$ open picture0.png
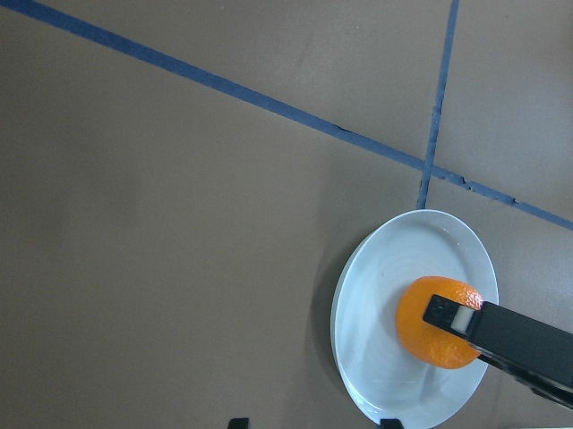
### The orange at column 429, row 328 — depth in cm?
about 32.8 cm

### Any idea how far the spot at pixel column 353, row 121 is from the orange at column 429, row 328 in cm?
about 17.8 cm

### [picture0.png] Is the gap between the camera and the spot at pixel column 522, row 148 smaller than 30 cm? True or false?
false

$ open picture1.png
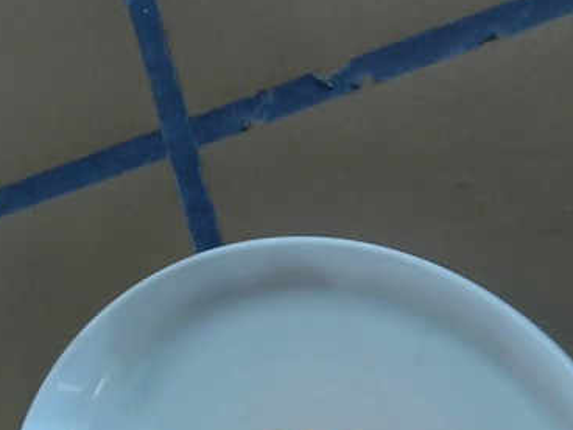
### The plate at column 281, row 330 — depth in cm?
about 21.6 cm

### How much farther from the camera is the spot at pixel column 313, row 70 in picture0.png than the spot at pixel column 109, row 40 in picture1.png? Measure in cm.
8.5 cm

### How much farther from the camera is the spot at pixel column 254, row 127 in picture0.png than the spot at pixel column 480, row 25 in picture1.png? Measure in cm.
9.1 cm

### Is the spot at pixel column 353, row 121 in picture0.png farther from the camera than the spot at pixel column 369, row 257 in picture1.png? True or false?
true

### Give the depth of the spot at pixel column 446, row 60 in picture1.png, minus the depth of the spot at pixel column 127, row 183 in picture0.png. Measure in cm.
-5.0 cm

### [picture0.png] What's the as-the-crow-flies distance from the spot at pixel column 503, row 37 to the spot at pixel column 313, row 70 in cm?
about 24.1 cm

